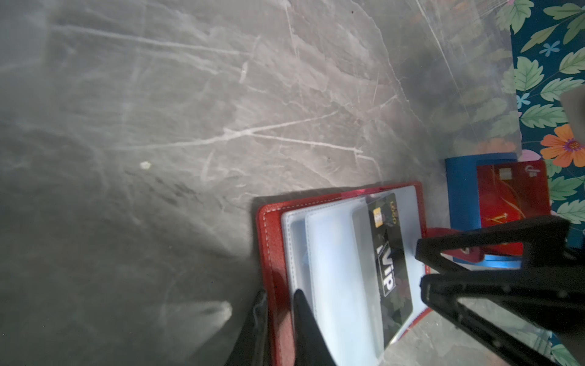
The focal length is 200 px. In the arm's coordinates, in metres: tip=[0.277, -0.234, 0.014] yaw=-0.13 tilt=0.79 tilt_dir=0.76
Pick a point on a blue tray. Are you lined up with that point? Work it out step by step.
Blue tray: at (462, 196)
Spot straight below the gripper: (285, 298)
Error right in the image ≈ 0.211 m
Error up in the image ≈ 0.050 m
Image right, in the arm's axes = (cos(yaw), sin(yaw)) = (cos(-0.13), sin(-0.13)) = (0.992, -0.130)
Image up, in the arm's axes = (-sin(yaw), cos(yaw)) = (0.130, 0.992)
Move = error right × image right + error up × image up = 0.211 × (0.992, -0.130) + 0.050 × (0.130, 0.992) = (0.216, 0.022) m
New position = tip + move = (0.277, -0.234) + (0.216, 0.022) = (0.493, -0.212) m
Length of the move = √(0.216² + 0.022²) = 0.217 m
Lined up (within 0.02 m)? 0.217 ≥ 0.02, so no
